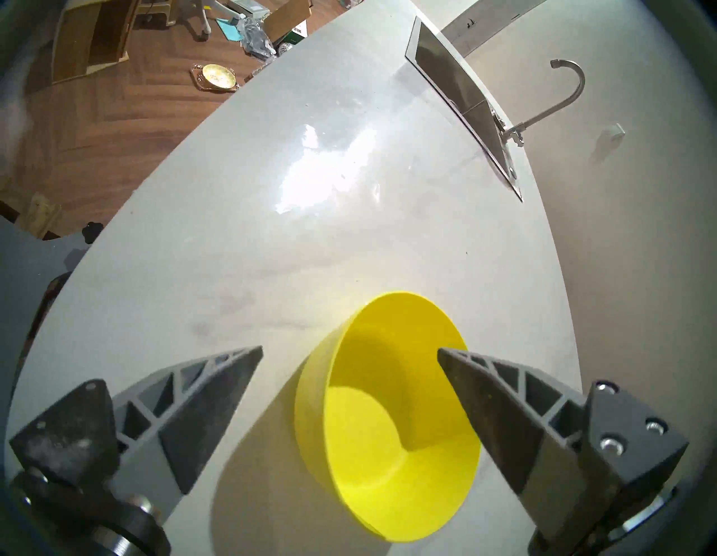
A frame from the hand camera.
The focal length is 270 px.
For the surface at (159,78) versus the surface at (428,343), closer to the camera is the surface at (428,343).
The camera is separated from the surface at (111,310) by 9.7 centimetres.
The distance separating the surface at (251,276) and the surface at (159,78) is roughly 155.0 centimetres.
Checking the surface at (251,276) against the surface at (347,144), the one with less depth is the surface at (251,276).
